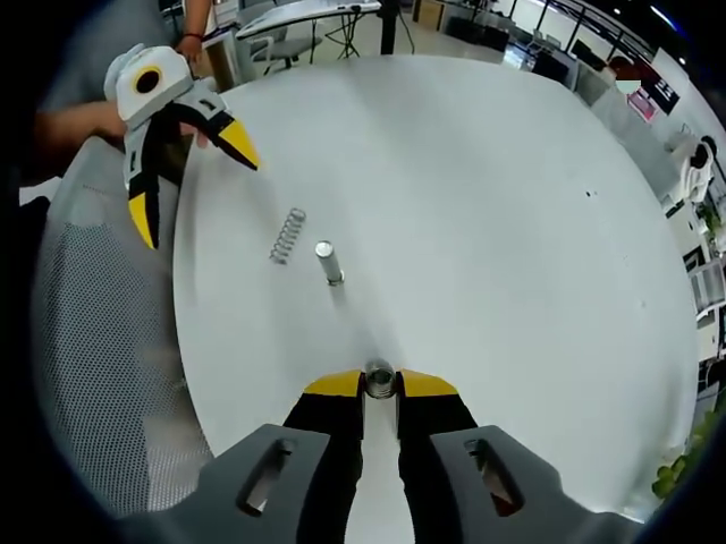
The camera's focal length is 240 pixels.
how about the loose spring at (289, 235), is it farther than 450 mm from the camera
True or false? false
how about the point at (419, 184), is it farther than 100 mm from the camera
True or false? true
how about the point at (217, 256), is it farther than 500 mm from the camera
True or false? false
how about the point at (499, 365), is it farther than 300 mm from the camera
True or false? false
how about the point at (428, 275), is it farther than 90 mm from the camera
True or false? true
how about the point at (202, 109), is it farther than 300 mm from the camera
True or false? false
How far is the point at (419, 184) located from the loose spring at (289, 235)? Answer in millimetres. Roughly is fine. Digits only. 144
